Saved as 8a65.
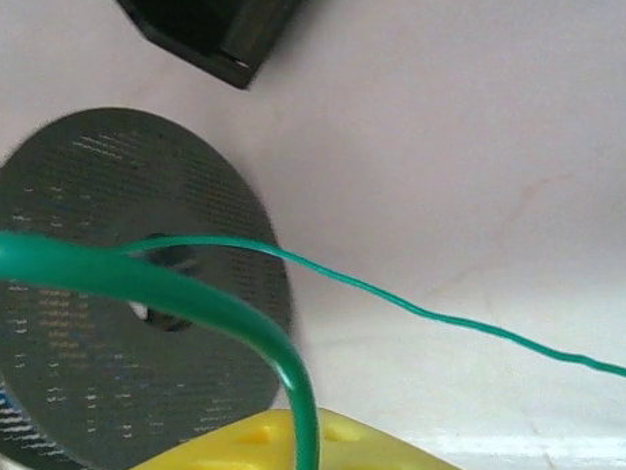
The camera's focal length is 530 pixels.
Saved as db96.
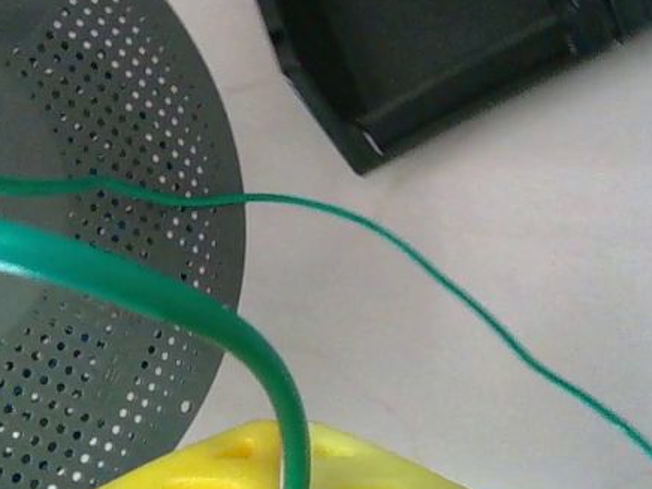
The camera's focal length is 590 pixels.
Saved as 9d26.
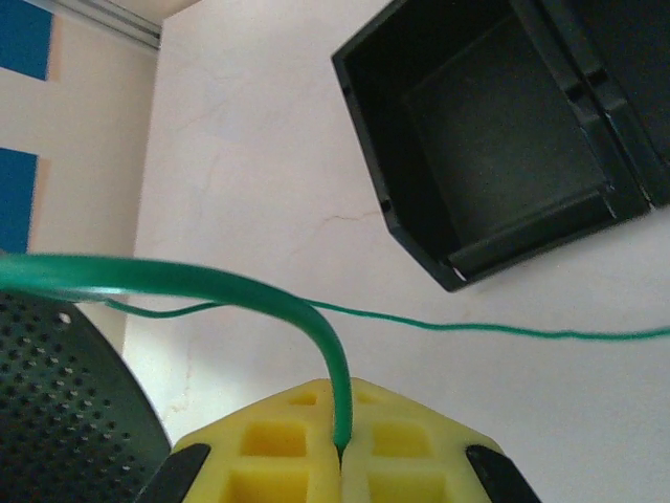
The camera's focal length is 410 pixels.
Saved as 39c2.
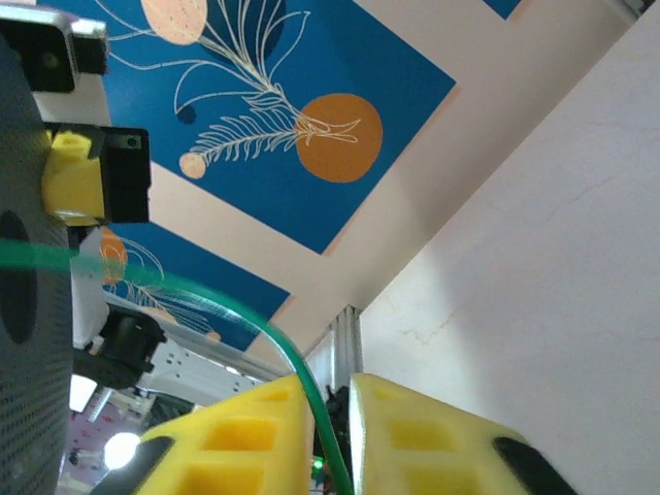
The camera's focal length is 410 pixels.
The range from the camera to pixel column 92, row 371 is 505 millimeters.
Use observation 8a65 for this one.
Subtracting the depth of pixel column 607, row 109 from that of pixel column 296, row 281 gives 113 millimeters.
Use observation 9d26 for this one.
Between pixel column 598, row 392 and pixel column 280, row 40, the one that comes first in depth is pixel column 598, row 392.
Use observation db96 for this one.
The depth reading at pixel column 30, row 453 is 141 millimeters.
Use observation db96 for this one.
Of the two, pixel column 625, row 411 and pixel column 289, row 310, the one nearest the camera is pixel column 625, row 411.
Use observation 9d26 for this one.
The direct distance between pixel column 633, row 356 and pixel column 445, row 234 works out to 129 millimeters.
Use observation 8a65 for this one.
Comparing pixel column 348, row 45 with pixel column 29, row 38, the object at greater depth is pixel column 29, row 38.
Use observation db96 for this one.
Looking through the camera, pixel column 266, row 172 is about 337 millimeters away.
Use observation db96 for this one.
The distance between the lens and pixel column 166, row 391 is 160 millimeters.
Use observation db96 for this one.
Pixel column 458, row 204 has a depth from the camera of 292 millimeters.
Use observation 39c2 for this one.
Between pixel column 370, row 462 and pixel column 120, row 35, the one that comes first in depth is pixel column 370, row 462.
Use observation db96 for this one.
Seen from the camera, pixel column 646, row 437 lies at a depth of 253 millimeters.
